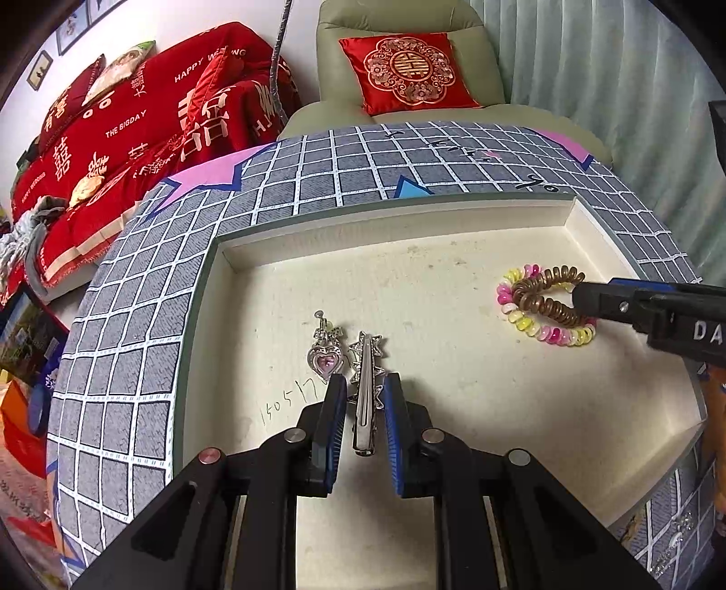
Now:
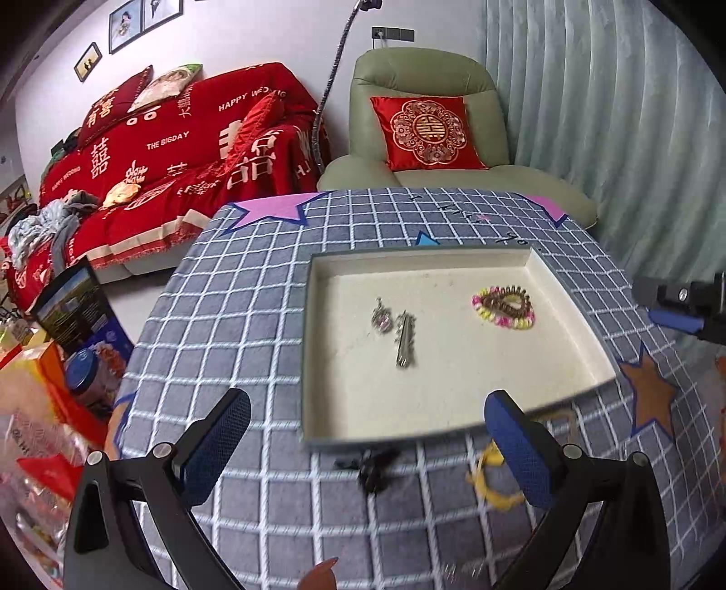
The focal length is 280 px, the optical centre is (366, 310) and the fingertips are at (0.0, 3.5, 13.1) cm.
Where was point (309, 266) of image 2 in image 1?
[211, 257]
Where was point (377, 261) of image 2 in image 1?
[329, 231]
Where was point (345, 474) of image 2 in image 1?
out of view
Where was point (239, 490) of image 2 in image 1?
out of view
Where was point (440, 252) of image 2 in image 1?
[433, 207]
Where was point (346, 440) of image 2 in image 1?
out of view
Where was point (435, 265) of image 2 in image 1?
[428, 230]
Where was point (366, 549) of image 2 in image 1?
out of view
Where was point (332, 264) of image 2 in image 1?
[253, 247]
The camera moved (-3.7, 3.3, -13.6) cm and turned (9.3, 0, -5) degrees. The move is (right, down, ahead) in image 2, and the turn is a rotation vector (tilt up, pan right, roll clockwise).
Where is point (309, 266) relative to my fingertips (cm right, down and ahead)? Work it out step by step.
Match in image 1: (211, 257)
Lens distortion: too large to triangulate
Depth by eye ~ 29.3 cm
Right of the camera ~ -6.1 cm
Down from the camera ~ -4.7 cm
From the fingertips = (right, down, depth) - fingertips = (-6.1, -4.7, 29.3) - (0.0, 3.5, 13.1) = (-6.1, -8.2, 16.2) cm
Would closing now pinch that exact spot? no
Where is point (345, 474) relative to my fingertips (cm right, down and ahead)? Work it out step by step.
Match in image 1: out of view, so can't triangulate
Depth by eye ~ 17.8 cm
Right of the camera ~ -1.5 cm
Down from the camera ~ 11.9 cm
From the fingertips = (right, down, depth) - fingertips = (-1.5, 11.9, 17.8) - (0.0, 3.5, 13.1) = (-1.5, 8.4, 4.7) cm
Would closing now pinch that exact spot? no
